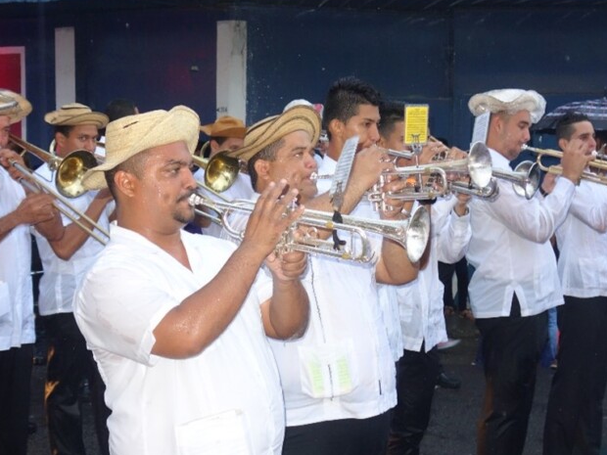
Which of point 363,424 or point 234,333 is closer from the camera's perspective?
point 234,333

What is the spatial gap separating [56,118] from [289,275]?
3.60m

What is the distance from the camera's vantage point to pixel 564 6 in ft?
40.0

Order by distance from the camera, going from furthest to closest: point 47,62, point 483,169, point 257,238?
point 47,62 > point 483,169 > point 257,238

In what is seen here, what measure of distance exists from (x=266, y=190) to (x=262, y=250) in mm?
181

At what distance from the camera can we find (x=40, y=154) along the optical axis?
652 centimetres

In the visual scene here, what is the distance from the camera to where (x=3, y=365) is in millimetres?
5816

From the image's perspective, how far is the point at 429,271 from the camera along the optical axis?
6.23 metres

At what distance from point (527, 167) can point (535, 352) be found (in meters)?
1.02

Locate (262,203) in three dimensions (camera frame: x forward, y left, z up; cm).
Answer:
(322, 12, 7)

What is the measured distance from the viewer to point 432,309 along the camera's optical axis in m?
6.16

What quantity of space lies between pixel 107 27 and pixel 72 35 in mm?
526

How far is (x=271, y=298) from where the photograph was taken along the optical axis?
3.81m

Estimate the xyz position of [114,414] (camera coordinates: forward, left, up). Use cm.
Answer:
(343, 59, -58)

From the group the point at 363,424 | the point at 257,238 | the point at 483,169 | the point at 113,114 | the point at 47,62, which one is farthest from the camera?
the point at 47,62

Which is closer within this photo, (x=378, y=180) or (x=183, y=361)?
(x=183, y=361)

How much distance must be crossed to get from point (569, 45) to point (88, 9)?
17.8 ft

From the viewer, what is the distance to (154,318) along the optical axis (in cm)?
321

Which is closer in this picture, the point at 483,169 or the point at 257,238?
the point at 257,238

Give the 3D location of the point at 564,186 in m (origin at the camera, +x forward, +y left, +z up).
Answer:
(6.35, -1.49, 0.24)

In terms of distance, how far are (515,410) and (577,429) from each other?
117cm

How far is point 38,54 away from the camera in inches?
525

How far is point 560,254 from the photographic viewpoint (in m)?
7.14
